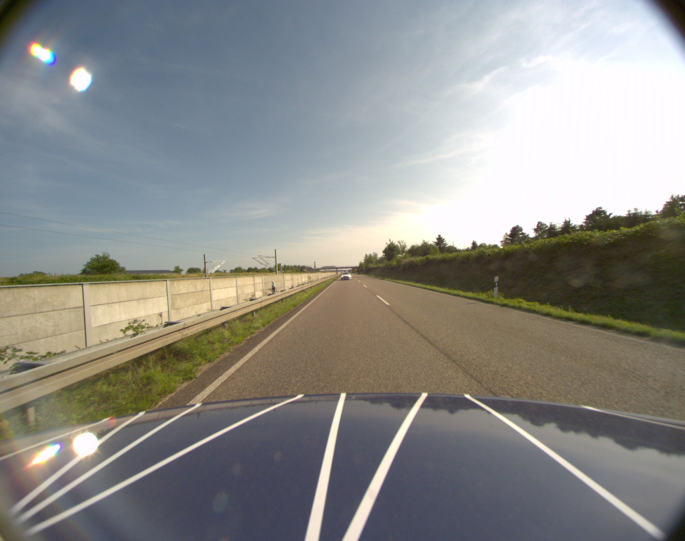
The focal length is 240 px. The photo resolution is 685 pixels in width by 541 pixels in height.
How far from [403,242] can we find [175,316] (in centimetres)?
4229

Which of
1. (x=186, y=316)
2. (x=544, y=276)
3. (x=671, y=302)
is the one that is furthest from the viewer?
(x=186, y=316)

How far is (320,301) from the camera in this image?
13.7 meters

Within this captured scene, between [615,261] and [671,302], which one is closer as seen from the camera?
[671,302]

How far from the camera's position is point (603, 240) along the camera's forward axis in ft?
37.2

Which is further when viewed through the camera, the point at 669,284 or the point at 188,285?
the point at 188,285

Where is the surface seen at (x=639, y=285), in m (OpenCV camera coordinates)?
(10.11, 0.42, 8.22)

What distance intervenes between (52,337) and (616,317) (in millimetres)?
20533

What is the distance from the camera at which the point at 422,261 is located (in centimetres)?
3601

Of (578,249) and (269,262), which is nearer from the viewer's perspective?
(578,249)

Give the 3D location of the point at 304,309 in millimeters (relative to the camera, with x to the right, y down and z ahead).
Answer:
(-1757, 1643, 10787)

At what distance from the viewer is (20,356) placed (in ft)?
28.5

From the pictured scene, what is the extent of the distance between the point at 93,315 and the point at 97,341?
1.26m

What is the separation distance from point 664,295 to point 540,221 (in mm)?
86839

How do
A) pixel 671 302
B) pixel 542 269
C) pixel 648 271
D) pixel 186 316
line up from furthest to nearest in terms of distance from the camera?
pixel 186 316 > pixel 542 269 > pixel 648 271 > pixel 671 302

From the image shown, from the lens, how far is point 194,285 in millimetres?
18772

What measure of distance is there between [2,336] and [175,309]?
824 centimetres

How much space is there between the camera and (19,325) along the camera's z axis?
343 inches

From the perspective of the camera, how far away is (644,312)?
284 inches

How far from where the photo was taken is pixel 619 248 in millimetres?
10207

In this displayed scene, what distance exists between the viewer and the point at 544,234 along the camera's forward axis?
67418 mm

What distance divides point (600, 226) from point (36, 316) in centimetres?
7974

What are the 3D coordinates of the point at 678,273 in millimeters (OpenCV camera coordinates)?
(10600, 9, 7616)
